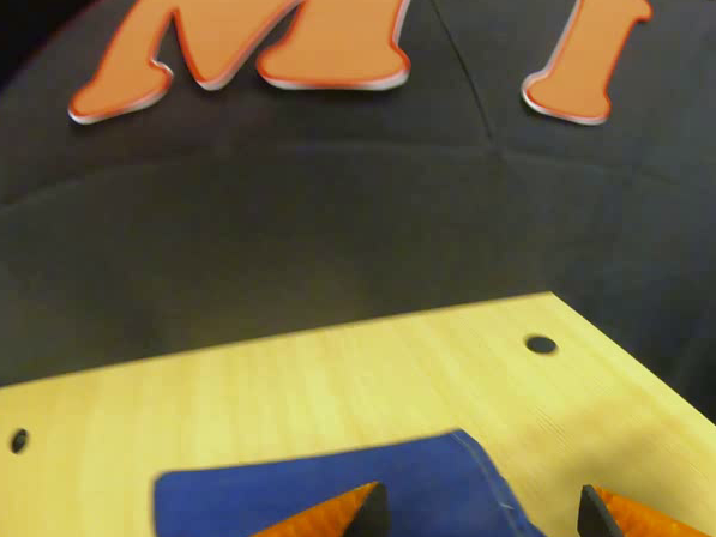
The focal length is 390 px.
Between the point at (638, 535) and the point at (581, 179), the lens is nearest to the point at (638, 535).
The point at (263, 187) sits 46.5 cm from the camera.
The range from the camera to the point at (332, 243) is 54.3 cm.
